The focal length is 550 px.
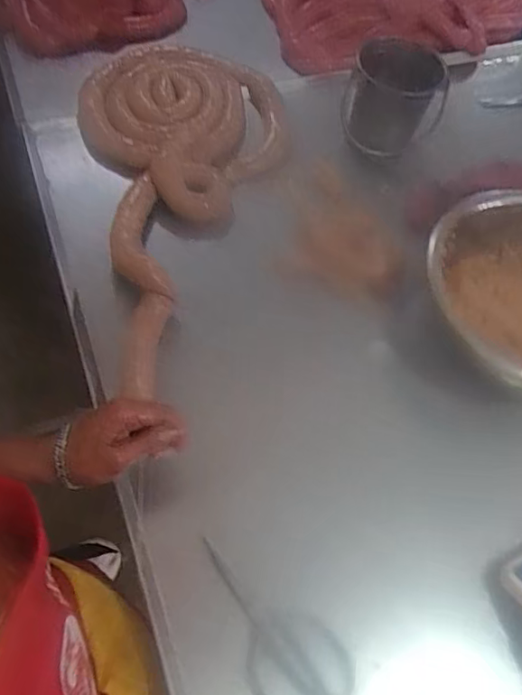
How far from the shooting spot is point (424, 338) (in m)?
0.715

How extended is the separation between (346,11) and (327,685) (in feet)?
3.503

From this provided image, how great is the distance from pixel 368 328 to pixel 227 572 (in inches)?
13.63

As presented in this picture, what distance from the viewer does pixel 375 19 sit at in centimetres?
102.5

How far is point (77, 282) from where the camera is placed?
0.727 m

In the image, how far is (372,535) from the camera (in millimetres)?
625

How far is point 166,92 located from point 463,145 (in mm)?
574

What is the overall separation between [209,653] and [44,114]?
792mm

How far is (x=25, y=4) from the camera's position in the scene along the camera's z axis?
0.934m

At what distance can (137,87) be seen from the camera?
866 millimetres

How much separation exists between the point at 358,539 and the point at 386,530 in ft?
0.114

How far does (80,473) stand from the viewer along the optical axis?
1.619 feet

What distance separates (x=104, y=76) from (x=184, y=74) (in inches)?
5.03

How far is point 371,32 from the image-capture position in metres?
0.974

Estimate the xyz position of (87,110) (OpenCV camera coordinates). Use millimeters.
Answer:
(-269, -366, 849)

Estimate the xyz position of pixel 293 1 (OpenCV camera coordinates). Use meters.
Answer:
(0.063, -0.660, 1.047)

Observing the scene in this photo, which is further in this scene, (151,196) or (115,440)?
(151,196)

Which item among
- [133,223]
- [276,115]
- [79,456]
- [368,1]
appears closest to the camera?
[79,456]

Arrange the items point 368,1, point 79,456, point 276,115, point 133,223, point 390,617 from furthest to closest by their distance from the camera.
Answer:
point 368,1
point 276,115
point 133,223
point 390,617
point 79,456

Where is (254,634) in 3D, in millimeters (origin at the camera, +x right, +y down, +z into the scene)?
(-7, 293, 560)

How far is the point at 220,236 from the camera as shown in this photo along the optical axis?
76.5 cm

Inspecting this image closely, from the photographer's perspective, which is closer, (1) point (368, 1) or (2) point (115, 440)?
(2) point (115, 440)

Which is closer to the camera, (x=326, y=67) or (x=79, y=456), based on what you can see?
(x=79, y=456)
